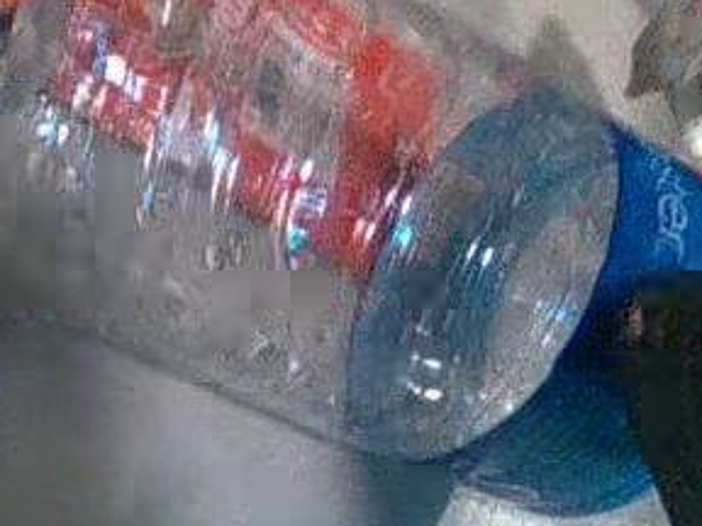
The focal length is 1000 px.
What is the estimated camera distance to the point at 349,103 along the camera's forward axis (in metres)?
0.116

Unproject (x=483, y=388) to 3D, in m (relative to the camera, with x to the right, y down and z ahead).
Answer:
(0.014, 0.014, 0.111)

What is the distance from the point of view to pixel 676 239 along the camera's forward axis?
113 mm

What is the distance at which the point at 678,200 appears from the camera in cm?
11.6

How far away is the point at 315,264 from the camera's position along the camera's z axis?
11.5cm

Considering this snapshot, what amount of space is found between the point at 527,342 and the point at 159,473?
0.049m

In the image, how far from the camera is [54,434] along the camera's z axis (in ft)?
0.383

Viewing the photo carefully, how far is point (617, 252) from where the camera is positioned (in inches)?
4.27

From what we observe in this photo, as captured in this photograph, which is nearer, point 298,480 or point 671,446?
point 671,446

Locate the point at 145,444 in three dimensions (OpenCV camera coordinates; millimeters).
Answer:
(-26, 23, 124)

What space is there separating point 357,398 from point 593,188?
36 millimetres

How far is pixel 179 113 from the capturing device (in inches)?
4.29

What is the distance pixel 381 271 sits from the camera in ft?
0.382

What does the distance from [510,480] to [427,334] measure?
0.020 m

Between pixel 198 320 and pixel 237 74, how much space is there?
2.9 cm

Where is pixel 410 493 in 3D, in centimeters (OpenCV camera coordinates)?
(0.8, 3.4, 14.7)

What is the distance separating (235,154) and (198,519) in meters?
0.047

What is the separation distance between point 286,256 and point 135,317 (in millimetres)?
20

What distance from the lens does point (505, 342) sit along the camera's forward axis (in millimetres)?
110
